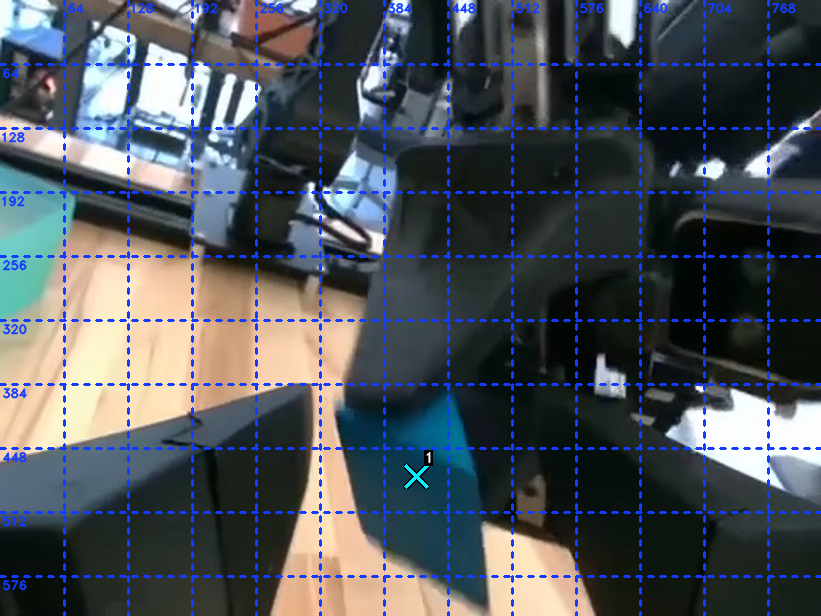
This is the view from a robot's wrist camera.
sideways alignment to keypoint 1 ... Left by 0.3 centimeters
